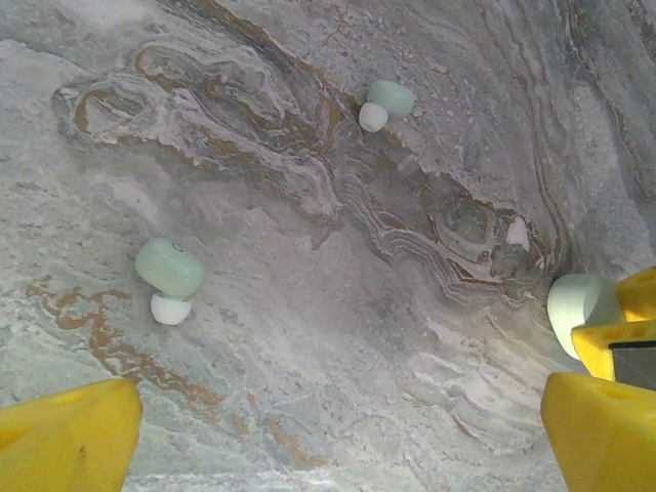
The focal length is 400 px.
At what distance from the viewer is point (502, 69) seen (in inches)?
9.04

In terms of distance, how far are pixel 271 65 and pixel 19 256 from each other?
4.25 inches

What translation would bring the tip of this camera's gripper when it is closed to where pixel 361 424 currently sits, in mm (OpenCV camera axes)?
(11, 43, 82)

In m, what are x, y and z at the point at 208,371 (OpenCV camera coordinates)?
(-0.044, 0.044, 0.143)

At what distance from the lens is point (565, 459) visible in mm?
85

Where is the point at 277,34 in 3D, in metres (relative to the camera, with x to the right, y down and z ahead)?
(-0.022, -0.084, 0.158)

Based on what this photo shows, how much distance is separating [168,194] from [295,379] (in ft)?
0.279

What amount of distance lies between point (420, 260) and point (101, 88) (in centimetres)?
14.6

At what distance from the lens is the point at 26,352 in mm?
116

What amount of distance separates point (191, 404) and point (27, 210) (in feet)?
0.263

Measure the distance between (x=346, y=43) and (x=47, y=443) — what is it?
0.172 meters

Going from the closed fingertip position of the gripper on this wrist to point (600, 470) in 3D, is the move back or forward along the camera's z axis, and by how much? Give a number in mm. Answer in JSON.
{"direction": "back", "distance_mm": 19}

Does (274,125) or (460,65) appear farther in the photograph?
(460,65)

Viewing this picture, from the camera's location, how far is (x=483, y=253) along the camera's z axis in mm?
218

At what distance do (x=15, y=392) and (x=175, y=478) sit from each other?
0.057 m

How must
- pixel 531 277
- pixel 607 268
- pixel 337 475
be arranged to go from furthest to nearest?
pixel 607 268, pixel 531 277, pixel 337 475

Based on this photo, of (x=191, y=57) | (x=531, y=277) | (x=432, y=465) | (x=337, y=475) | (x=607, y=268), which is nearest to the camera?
(x=191, y=57)

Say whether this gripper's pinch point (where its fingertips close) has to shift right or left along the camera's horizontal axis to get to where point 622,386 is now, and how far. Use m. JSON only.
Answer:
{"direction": "right", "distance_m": 0.057}

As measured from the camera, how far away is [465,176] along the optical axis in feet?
0.695

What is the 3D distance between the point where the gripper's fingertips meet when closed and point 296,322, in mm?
69

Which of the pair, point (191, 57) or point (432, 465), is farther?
point (432, 465)

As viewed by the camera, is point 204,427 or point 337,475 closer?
point 204,427

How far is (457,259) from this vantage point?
0.681 feet

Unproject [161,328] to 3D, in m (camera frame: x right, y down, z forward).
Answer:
(-0.058, 0.028, 0.135)

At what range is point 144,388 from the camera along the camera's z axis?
13.2 cm

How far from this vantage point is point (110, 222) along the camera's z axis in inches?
5.02

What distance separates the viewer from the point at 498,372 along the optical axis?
0.731ft
